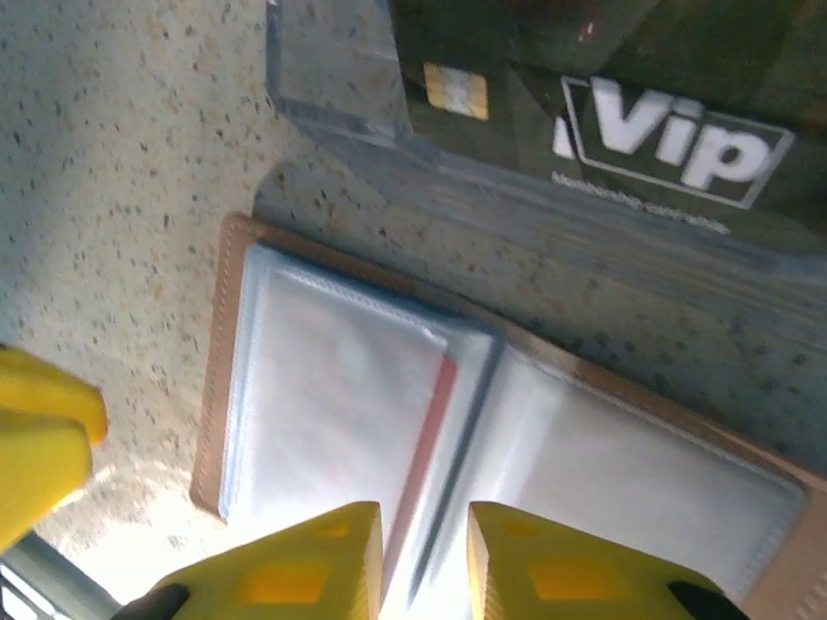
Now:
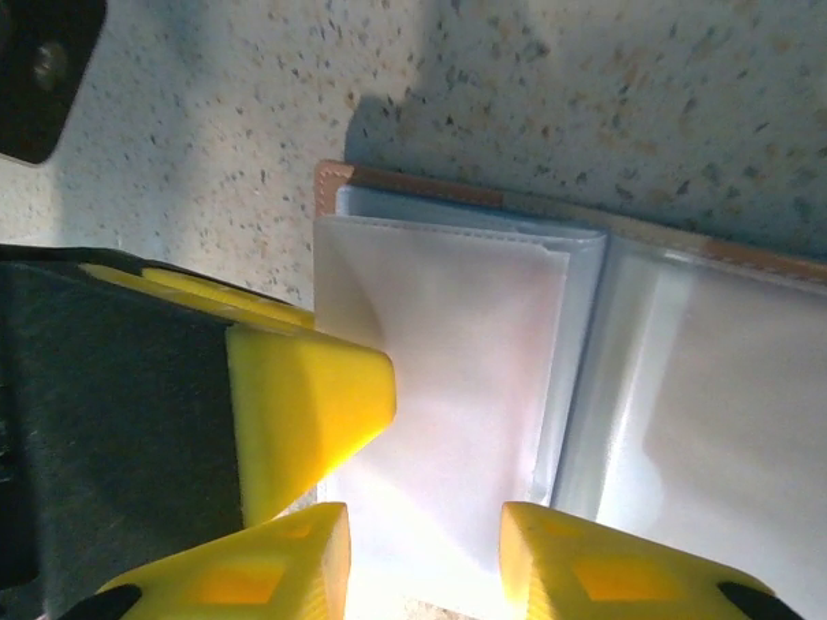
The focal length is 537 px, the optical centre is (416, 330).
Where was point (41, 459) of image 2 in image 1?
out of view
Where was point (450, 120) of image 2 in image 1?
[383, 232]
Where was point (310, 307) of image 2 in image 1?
[208, 359]
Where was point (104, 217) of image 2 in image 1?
out of view
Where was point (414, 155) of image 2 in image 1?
[343, 251]
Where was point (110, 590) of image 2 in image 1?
on the gripper
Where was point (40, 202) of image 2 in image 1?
out of view
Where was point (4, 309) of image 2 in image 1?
out of view
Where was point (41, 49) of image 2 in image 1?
out of view
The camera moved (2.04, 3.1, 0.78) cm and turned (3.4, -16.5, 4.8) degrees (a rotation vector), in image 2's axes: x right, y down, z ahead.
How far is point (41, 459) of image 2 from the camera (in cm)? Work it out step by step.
Match in image 1: out of view, so can't triangulate
Depth by eye: about 8.5 cm
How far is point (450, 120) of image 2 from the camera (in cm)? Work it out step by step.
Match in image 1: (383, 232)
Lens distortion: small
With the camera's turn undone = (383, 232) rotated by (-3.4, 16.5, -4.8) degrees = (532, 260)
Shift in y = 260 - 120 = 140 px
Pixels from centre = 260 - 330 = -70 px
Depth = (focal length * move down - pixels from centre * move ahead) / shift = (537 * 3.1 - (-70) * 0.78) / 140 = (1664.7 - (-54.6)) / 140 = 1719.3 / 140 = 12.3 cm
